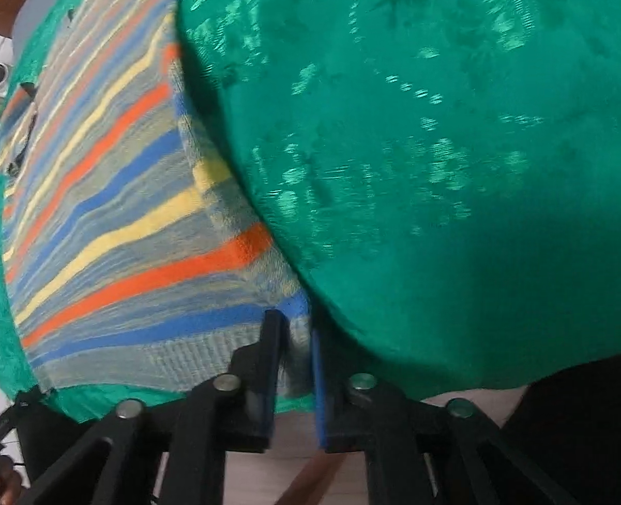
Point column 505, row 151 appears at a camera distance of 6.5 cm.
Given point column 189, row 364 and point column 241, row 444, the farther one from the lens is point column 189, row 364.
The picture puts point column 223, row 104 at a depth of 9.4 cm.
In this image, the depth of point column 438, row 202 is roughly 7.5 cm.
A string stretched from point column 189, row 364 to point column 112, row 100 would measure 12.4 cm.
